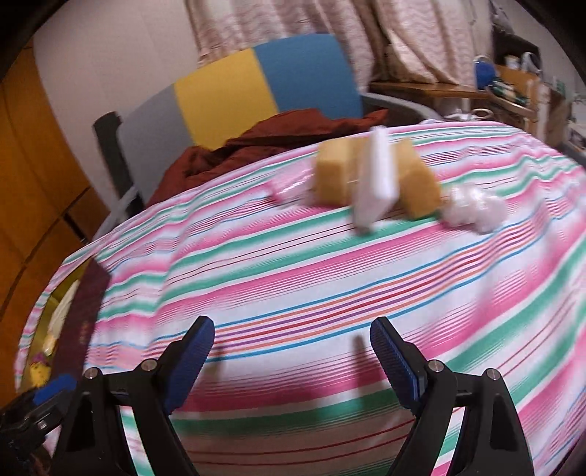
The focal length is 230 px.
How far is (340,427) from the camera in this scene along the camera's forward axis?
0.322ft

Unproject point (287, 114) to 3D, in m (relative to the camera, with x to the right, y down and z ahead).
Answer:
(-0.009, -0.373, 0.510)

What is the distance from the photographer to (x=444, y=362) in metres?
0.103

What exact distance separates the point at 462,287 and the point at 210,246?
25.5cm

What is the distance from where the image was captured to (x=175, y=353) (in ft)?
0.254

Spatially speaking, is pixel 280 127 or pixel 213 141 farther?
pixel 213 141

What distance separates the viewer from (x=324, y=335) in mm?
145

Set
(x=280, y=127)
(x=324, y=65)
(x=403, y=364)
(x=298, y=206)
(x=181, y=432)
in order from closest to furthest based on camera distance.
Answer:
(x=403, y=364) → (x=181, y=432) → (x=298, y=206) → (x=280, y=127) → (x=324, y=65)

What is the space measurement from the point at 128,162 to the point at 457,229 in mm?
1219

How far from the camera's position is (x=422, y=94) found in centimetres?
62.4

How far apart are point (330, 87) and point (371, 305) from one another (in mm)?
967

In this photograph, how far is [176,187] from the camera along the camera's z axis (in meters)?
0.528

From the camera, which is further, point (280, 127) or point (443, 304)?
point (280, 127)

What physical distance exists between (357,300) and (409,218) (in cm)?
10.6

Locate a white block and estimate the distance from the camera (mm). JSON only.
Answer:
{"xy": [375, 182], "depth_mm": 164}

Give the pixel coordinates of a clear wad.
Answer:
(472,208)

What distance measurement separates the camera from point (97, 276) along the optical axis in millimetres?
262

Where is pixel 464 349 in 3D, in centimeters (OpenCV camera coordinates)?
(11.1, 5.9, 10.2)

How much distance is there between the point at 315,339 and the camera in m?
0.144
